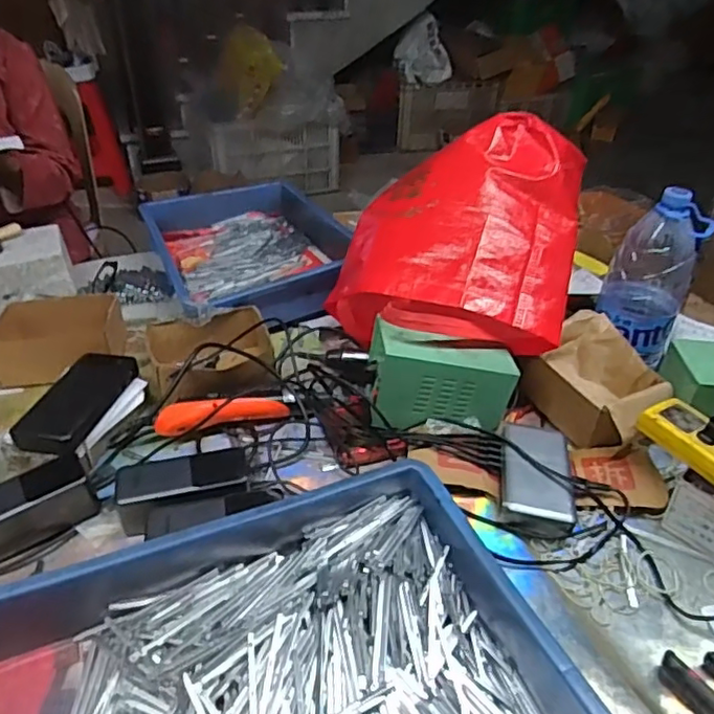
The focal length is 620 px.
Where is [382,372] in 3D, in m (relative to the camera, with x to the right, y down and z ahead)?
(0.029, 0.017, 0.697)

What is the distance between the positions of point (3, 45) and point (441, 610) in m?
1.154

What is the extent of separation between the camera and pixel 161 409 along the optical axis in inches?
28.45

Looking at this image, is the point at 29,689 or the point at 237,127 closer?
the point at 29,689

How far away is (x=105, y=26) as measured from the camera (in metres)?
2.343

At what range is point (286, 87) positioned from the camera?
7.674 ft

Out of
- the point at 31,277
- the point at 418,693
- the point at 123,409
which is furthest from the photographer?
the point at 31,277

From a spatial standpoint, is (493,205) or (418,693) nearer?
(418,693)

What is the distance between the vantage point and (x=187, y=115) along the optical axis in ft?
8.701

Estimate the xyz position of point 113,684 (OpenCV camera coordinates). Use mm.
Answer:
(-191, 256, 489)

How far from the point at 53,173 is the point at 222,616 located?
3.088 feet

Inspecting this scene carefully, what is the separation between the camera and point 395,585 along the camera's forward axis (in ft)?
1.735

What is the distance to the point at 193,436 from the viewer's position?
73.3 cm

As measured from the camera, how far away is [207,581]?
54.7 cm

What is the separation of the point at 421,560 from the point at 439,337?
10.74 inches

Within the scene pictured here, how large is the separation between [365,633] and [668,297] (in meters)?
0.565

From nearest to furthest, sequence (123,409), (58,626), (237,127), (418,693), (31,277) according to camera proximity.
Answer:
(418,693) < (58,626) < (123,409) < (31,277) < (237,127)

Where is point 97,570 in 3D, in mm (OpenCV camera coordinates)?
(-214, 176, 516)

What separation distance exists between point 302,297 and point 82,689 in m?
0.549

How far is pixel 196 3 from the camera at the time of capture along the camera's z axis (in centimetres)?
241.0

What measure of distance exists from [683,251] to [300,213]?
651mm

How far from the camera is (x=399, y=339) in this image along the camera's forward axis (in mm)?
702
